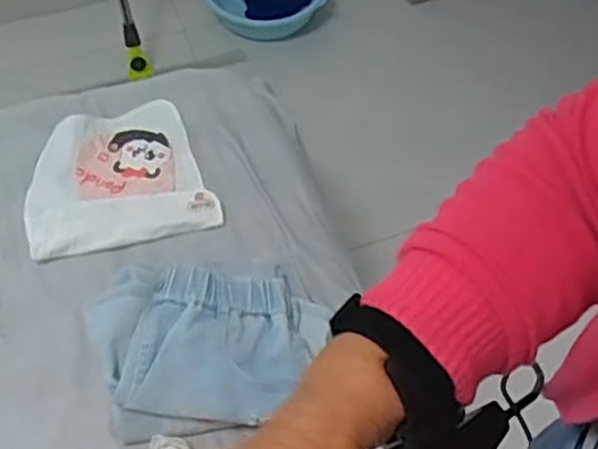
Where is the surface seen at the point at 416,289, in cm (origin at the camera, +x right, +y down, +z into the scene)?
(5.5, 3.1, 35.0)

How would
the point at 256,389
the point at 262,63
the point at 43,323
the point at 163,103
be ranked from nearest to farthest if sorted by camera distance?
1. the point at 256,389
2. the point at 43,323
3. the point at 163,103
4. the point at 262,63

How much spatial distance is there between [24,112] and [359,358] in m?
0.816

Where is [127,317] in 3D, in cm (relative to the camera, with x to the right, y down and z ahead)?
(-17.8, 9.7, 79.4)

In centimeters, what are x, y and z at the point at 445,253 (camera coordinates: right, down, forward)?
(7.0, 1.4, 35.4)

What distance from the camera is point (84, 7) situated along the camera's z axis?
1.727 metres

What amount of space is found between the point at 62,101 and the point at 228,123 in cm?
23.3

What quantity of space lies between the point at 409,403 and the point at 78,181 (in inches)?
28.49

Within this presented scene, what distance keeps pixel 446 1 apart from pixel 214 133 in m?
1.495

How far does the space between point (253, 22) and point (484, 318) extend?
5.426 feet

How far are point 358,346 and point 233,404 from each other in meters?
0.452

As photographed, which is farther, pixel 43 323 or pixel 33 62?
pixel 33 62

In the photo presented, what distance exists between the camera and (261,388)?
76.0 centimetres

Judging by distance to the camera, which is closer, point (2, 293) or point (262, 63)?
point (2, 293)

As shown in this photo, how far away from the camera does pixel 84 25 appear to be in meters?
1.759

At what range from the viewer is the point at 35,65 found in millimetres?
1841

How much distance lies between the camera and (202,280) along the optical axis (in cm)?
80.3

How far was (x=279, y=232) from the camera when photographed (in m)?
0.929

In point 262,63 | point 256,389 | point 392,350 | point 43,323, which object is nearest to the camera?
point 392,350

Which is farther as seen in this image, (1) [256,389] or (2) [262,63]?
(2) [262,63]

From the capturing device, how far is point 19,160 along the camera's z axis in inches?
39.43

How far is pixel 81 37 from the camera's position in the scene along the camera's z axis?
1786 millimetres

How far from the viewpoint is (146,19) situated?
6.336 feet
